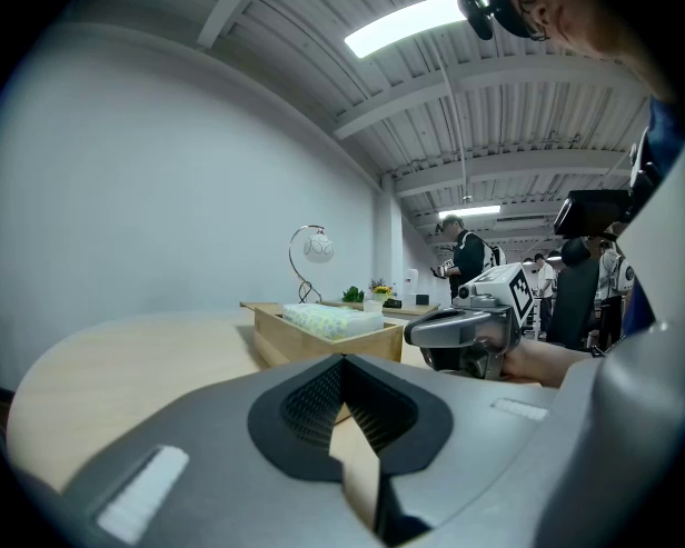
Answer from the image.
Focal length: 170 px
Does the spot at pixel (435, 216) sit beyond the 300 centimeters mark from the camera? Yes.
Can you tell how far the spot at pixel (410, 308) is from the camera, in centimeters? 124 centimeters.
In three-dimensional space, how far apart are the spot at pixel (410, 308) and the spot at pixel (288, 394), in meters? 1.32 meters.
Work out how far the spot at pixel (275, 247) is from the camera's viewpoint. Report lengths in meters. 1.32 meters.
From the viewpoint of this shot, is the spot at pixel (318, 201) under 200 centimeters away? Yes.
